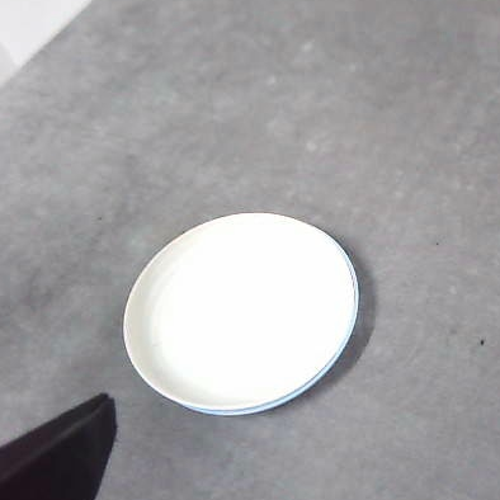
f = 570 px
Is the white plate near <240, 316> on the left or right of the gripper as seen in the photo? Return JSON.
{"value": "left"}
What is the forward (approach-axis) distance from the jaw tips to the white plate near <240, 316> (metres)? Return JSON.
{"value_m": 0.360}
